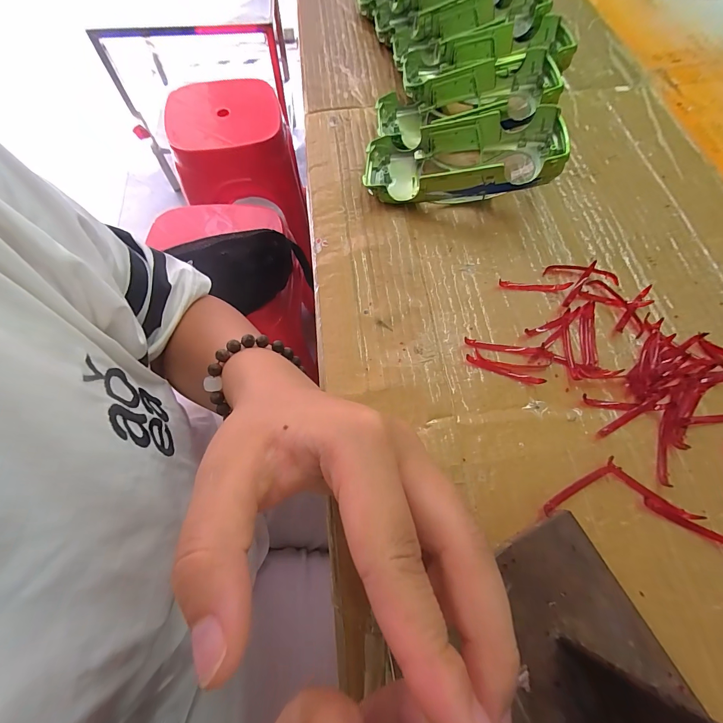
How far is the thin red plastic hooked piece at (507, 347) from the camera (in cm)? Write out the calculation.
Opposite edges: (464, 342), (549, 353)
Actual size ≈ 5.1 cm
Size in the image = √((549 − 464)² + (353 − 342)²) = 86 px
Focal length ≈ 340 px
Depth = focal length × actual size / size in the image = 340 × 5.1 / 86 = 20.2 cm
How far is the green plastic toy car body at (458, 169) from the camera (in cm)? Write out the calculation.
Opposite edges: (362, 177), (570, 151)
Actual size ≈ 14.7 cm
Size in the image = √((570 − 362)² + (177 − 151)²) = 210 px
Depth = focal length × actual size / size in the image = 340 × 14.7 / 210 = 23.8 cm
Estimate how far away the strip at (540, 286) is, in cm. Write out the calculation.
Opposite edges: (498, 285), (570, 287)
Actual size ≈ 4.6 cm
Size in the image = √((570 − 498)² + (287 − 285)²) = 72 px
Depth = focal length × actual size / size in the image = 340 × 4.6 / 72 = 21.7 cm
